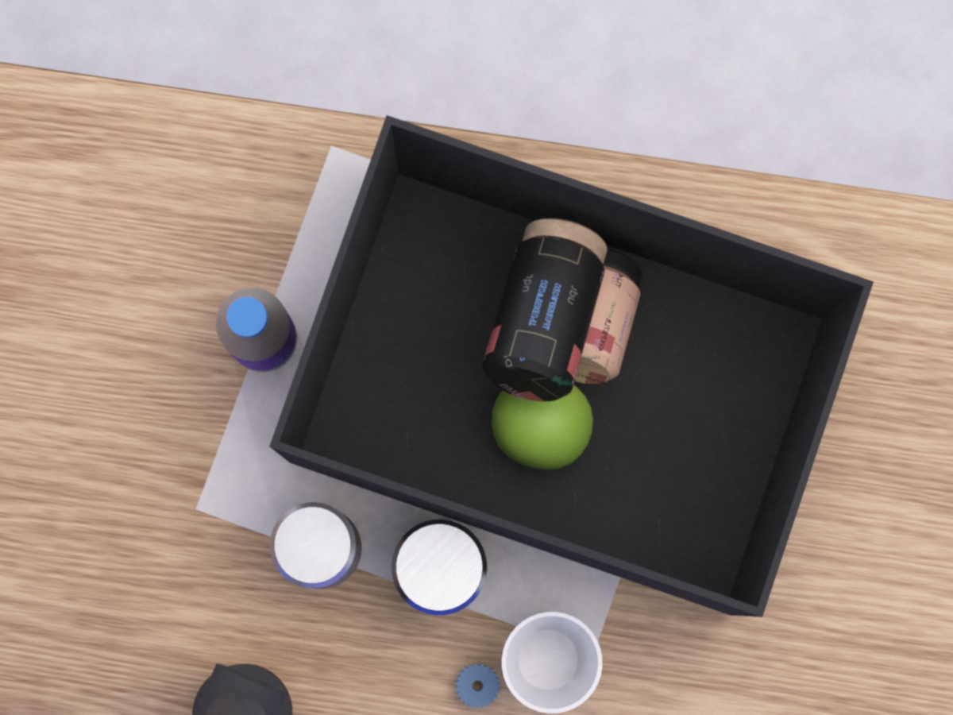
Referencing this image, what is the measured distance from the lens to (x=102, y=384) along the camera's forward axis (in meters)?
2.062

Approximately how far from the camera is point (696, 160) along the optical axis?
269.9 cm

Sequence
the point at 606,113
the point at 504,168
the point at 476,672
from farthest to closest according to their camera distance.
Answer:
the point at 606,113 > the point at 476,672 > the point at 504,168

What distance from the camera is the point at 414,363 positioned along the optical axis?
2.061m

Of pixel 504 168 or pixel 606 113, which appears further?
pixel 606 113

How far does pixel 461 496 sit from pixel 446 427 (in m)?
0.057

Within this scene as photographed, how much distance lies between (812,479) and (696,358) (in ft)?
0.449

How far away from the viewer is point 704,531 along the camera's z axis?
6.721 feet

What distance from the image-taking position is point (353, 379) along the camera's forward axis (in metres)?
2.059

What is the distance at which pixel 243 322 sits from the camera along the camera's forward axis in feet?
6.256

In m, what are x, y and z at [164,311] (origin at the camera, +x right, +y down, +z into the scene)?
(-0.256, -0.038, 2.068)

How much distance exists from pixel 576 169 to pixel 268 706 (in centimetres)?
51.1

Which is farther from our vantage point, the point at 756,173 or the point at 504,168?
the point at 756,173

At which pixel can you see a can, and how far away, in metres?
(439,567), 1.938 metres

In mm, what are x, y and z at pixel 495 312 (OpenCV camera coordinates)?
(15, -37, 2065)

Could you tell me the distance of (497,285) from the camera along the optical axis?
206.7 cm

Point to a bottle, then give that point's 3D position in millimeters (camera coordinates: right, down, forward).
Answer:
[256,330], at (-167, -21, 1906)

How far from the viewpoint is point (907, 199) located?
208.0cm

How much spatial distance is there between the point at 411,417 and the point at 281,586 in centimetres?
17.4
